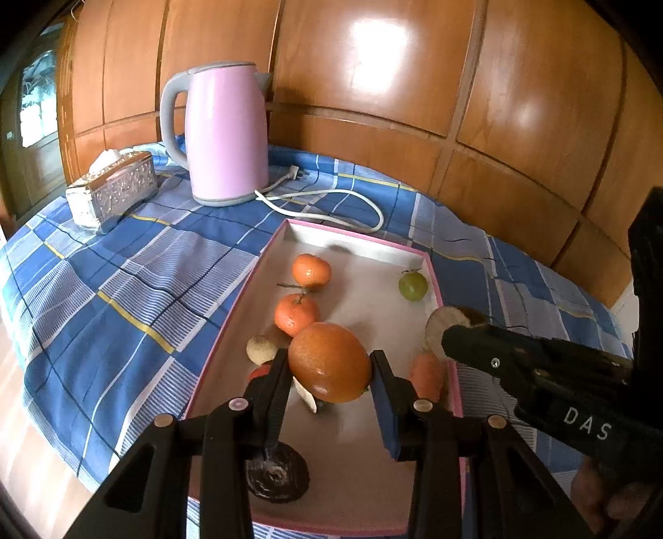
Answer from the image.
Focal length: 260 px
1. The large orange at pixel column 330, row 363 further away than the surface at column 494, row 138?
No.
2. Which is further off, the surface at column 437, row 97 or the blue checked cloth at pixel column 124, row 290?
surface at column 437, row 97
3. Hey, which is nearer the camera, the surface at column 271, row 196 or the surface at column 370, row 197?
surface at column 271, row 196
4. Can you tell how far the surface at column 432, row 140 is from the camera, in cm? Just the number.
41.3
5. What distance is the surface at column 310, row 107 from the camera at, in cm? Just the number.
42.9
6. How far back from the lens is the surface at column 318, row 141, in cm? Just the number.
47.1
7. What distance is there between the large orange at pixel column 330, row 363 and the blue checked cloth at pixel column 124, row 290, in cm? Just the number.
26.9
